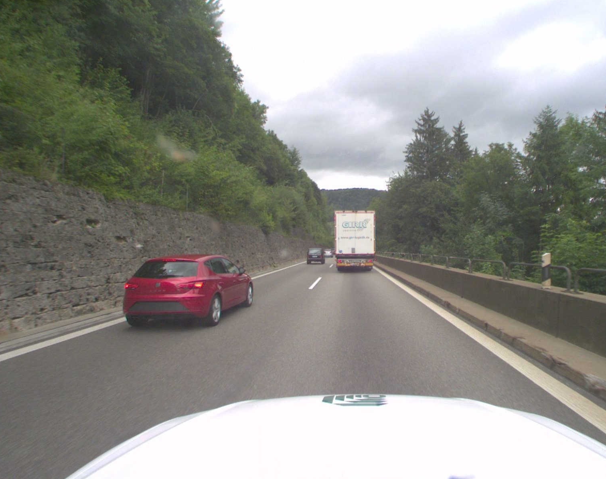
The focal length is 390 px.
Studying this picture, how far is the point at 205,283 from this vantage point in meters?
7.63

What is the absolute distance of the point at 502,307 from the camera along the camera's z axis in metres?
7.80

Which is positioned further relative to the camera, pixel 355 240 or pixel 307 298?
pixel 355 240

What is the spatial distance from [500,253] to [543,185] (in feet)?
16.2

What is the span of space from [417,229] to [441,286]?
35394mm

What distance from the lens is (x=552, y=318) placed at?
19.0ft

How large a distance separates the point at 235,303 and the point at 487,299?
5933 mm

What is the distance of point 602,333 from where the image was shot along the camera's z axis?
4.56 metres

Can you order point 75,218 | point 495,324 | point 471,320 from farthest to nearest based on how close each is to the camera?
point 75,218 > point 471,320 > point 495,324

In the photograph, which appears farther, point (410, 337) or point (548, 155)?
point (548, 155)

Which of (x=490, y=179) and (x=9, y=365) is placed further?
(x=490, y=179)

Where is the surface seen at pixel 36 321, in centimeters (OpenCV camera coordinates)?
(-507, 157, 822)

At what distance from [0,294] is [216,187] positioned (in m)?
14.6

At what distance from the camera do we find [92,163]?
486 inches

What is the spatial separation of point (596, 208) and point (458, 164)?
122 ft

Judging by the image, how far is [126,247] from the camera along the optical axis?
39.5 ft

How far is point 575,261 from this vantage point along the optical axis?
10.3 m

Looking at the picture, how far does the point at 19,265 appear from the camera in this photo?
324 inches

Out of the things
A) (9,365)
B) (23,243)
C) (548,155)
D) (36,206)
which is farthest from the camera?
(548,155)

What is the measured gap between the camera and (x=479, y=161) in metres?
29.1

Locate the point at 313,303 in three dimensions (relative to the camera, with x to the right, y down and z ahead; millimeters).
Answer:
(367, 1779, 10904)

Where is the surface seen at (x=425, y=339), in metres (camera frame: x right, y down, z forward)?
(2.05, 1.63, 6.16)

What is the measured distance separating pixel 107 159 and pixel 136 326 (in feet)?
27.8
